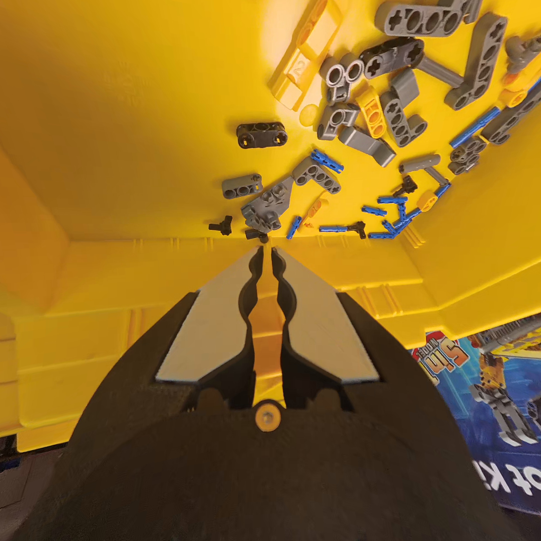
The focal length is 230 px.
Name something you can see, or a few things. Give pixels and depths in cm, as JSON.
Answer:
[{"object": "blue box", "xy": [483, 410], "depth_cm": 19.1}, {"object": "bin floor", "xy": [132, 117], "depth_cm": 9.5}, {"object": "small black pin", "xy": [257, 234], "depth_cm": 16.7}, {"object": "grey plate", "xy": [265, 209], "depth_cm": 15.1}]

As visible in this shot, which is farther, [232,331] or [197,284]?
[197,284]

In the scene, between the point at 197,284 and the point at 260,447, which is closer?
the point at 260,447

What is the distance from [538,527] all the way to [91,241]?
14.99 inches

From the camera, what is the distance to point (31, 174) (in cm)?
10.5

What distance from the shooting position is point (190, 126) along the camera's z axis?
0.102 m

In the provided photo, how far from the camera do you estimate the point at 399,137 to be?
119 millimetres

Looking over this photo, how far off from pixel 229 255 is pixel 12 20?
12.7 cm

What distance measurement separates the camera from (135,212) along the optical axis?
13.5 centimetres

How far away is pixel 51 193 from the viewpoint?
0.115 metres

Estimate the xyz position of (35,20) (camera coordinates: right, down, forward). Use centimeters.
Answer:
(-7.1, -7.6, 6.9)

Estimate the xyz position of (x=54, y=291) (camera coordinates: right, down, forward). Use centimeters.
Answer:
(-12.1, 1.2, 12.7)

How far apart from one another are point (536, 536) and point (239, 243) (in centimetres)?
31.5

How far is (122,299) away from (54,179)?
67 mm

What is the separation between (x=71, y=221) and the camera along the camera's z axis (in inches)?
5.15

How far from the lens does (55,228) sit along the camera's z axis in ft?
0.423

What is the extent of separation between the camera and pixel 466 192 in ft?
0.536

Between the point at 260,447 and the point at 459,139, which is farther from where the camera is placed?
the point at 459,139
